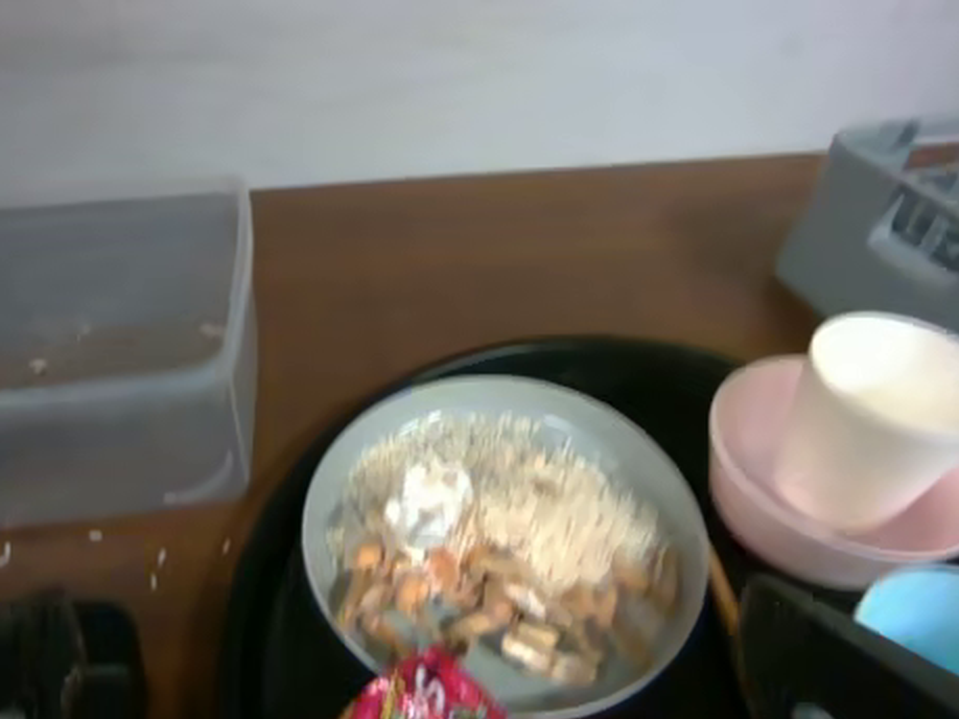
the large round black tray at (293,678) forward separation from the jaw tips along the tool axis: 13cm
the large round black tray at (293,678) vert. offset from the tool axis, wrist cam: 17cm down
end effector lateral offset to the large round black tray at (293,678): 5cm to the left
